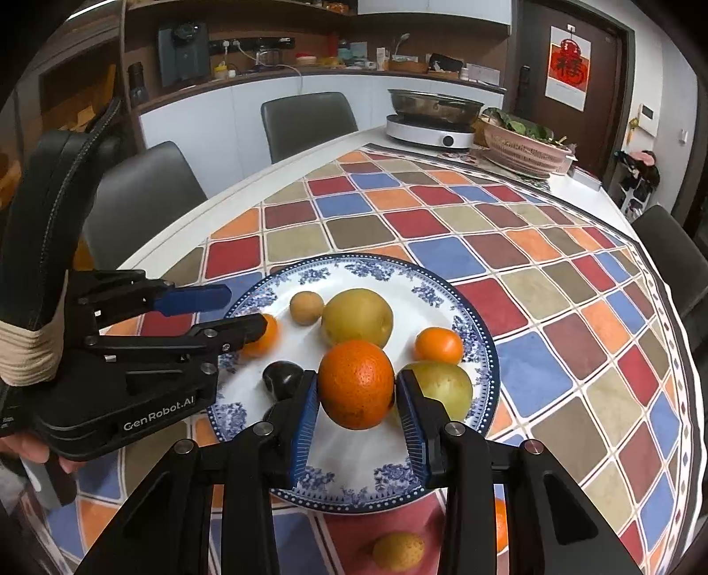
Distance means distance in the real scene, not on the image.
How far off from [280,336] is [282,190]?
0.30m

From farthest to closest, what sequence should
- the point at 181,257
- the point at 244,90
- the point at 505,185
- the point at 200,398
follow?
the point at 244,90
the point at 505,185
the point at 181,257
the point at 200,398

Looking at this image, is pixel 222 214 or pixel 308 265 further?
pixel 222 214

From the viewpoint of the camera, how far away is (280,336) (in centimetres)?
21.2

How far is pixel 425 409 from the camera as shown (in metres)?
0.09

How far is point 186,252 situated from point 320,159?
356mm

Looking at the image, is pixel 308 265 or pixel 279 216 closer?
pixel 308 265

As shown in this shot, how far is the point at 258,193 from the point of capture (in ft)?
1.35

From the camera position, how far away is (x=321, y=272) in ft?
0.83

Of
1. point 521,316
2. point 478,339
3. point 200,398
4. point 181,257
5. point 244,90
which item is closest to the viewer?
point 200,398

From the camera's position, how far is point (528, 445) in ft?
0.20

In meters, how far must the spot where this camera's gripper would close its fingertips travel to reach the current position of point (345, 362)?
0.03

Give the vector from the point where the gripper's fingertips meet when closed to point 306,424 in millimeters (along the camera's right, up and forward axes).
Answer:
(-19, -6, -40)

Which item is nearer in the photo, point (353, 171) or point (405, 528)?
point (405, 528)

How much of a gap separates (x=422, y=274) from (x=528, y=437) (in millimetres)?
168

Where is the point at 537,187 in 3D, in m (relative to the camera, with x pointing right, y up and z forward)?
(0.415, 0.272, 0.488)

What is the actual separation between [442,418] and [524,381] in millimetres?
147

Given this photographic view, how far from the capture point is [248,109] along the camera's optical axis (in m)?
0.82

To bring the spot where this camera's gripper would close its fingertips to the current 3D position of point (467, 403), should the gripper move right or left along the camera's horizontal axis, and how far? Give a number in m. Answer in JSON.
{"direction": "right", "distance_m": 0.061}

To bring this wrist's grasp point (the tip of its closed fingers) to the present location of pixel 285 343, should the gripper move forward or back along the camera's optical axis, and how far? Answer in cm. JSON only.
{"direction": "forward", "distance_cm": 7.9}

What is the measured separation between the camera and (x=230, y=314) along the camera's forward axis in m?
0.21

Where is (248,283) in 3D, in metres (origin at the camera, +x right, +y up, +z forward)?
(-0.112, 0.022, 0.261)

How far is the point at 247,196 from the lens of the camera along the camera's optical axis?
1.331 ft

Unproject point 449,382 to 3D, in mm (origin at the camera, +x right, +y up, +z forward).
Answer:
(49, -42, 136)

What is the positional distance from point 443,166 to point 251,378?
0.54 m

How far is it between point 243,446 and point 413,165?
1.833 feet

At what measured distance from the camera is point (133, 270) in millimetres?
136
